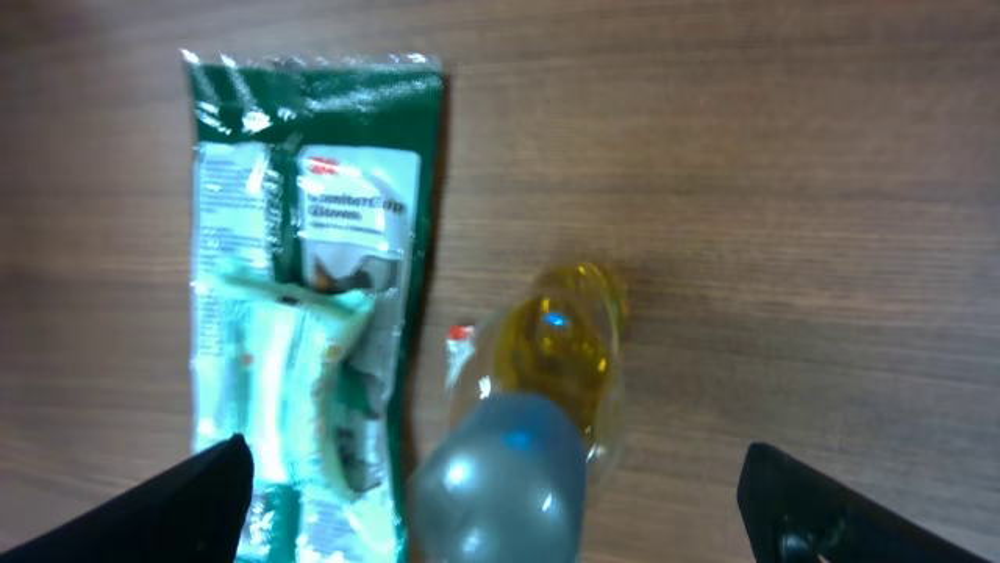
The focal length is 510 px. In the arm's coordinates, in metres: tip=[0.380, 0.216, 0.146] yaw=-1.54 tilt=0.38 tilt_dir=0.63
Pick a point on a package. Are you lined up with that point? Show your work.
Package: at (317, 127)
Going straight down, the gripper lands at: (494, 466)
Offset right in the image ≈ -0.123 m
Offset up in the image ≈ 0.091 m
Image right, in the arm's axes = (cos(yaw), sin(yaw)) = (cos(-1.54), sin(-1.54)) = (0.031, -1.000)
Image up, in the arm's axes = (-sin(yaw), cos(yaw)) = (1.000, 0.031)
Move = offset right × image right + offset up × image up = -0.123 × (0.031, -1.000) + 0.091 × (1.000, 0.031) = (0.087, 0.126) m
New position = tip + move = (0.380, 0.216) + (0.087, 0.126) = (0.467, 0.342) m
Distance to move = √(0.087² + 0.126²) = 0.153 m
Lined up (within 0.02 m)? 0.153 ≥ 0.02, so no
